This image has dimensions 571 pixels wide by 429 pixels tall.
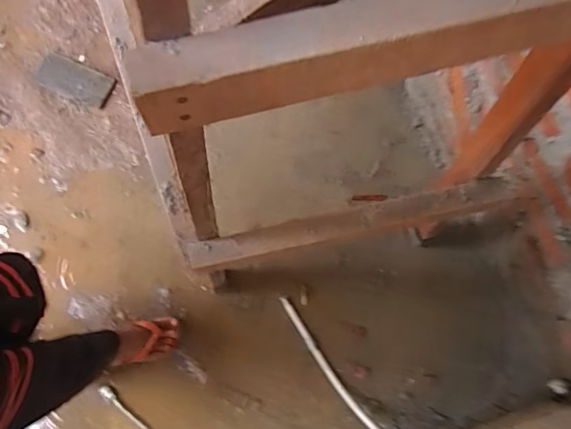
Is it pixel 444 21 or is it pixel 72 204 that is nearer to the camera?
pixel 444 21

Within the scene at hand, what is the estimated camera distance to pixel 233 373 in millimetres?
1137

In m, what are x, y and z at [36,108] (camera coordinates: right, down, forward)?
(-0.651, -0.277, 1.220)

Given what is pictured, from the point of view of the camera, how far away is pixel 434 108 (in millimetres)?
1283

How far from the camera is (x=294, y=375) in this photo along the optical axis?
115.3cm

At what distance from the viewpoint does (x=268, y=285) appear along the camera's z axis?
120.3cm

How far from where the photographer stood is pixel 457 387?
46.35 inches

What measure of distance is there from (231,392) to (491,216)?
30.34 inches

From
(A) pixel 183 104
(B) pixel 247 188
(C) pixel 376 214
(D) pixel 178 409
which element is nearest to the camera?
(A) pixel 183 104

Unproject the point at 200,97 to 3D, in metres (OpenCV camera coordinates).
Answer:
(-0.060, -0.082, 0.336)

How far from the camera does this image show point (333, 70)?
353mm

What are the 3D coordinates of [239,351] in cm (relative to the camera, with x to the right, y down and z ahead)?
(-11.2, 32.7, 115.0)

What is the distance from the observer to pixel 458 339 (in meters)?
1.216

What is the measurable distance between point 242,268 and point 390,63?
89.7 cm

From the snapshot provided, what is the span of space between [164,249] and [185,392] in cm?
35.0

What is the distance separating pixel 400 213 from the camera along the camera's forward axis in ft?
2.673

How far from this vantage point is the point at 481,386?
3.871 ft

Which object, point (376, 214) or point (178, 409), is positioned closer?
point (376, 214)

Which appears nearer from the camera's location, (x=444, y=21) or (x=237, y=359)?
(x=444, y=21)

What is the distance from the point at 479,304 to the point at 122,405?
0.912m

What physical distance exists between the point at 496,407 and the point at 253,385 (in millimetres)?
568

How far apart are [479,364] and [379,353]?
23.7 centimetres

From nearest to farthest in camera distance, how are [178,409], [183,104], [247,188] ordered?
[183,104], [178,409], [247,188]
